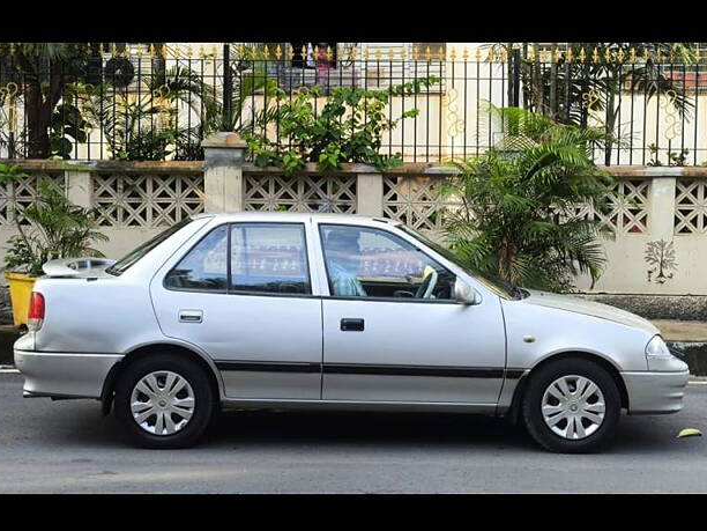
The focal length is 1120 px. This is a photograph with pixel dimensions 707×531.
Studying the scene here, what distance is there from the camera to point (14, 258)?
11539 millimetres

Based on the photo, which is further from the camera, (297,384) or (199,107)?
(199,107)

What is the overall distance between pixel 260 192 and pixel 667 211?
14.8 feet

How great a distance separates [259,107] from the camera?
12905 mm

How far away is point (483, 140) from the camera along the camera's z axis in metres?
13.4

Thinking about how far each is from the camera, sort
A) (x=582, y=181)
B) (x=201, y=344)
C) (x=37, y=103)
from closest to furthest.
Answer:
(x=201, y=344), (x=582, y=181), (x=37, y=103)

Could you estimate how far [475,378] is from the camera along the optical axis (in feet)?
23.6

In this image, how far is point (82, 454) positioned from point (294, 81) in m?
8.48

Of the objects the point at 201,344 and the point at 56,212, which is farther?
the point at 56,212

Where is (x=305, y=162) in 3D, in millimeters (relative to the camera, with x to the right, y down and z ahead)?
(-528, -1132, 12309)

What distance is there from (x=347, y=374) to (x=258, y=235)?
1.11 m

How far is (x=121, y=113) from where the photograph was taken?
1277 cm

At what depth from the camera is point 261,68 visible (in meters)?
12.8

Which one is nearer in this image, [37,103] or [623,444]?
[623,444]

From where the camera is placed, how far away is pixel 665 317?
12.3 meters

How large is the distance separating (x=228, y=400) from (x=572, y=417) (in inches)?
87.8

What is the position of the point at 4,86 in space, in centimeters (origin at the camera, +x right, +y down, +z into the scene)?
(-397, -204, 1272)

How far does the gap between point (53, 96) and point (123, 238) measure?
1908 mm

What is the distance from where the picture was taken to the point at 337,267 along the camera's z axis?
24.1 ft

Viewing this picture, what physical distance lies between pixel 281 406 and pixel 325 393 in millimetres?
305

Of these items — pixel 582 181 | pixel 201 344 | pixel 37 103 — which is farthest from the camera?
pixel 37 103

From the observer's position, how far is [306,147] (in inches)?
487

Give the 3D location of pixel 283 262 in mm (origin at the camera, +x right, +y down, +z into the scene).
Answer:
(-459, -23, 7345)
